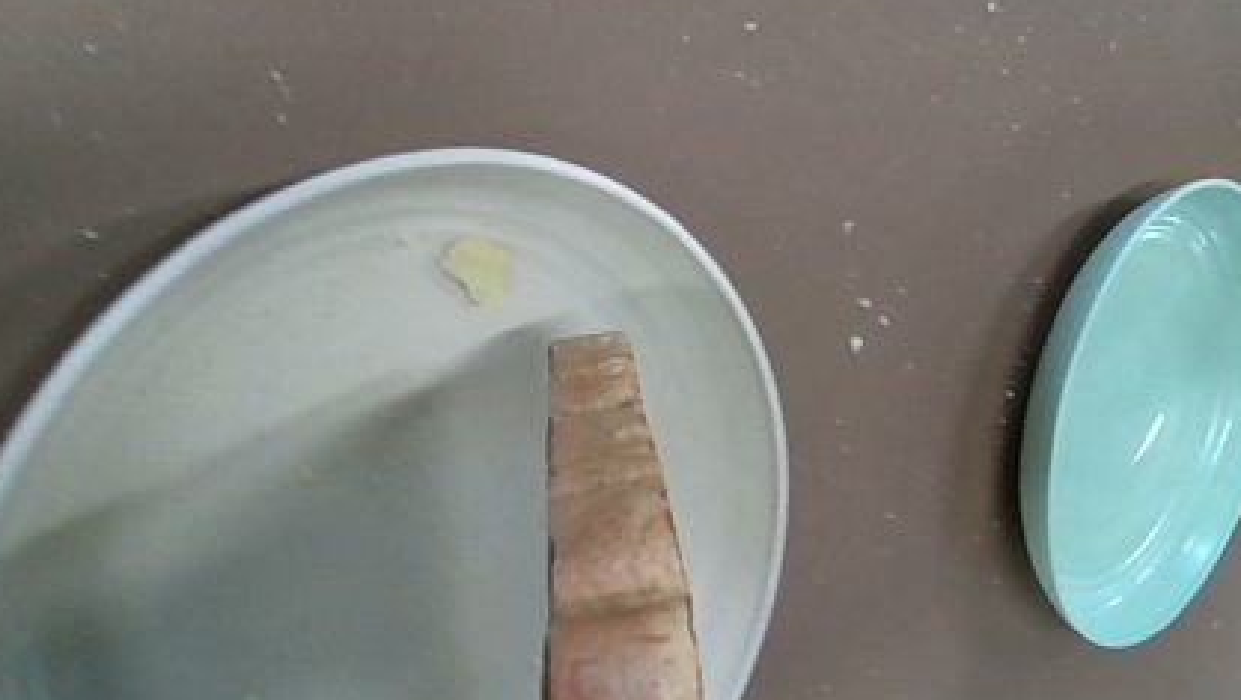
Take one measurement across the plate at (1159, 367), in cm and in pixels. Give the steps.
Actual span ≈ 19.2 cm
Edges: (1086, 634), (1216, 179)
Apparent span = √((1216 − 1086)² + (634 − 179)²) = 473 px
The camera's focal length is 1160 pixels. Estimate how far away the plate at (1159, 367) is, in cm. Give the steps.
Depth = focal length × actual span ÷ apparent span = 1160 × 19.2 ÷ 473 = 47.1 cm
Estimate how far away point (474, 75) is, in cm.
25.6
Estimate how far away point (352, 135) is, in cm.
24.0
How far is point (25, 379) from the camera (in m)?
0.207
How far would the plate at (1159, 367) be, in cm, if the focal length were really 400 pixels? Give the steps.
Depth = focal length × actual span ÷ apparent span = 400 × 19.2 ÷ 473 = 16.2 cm
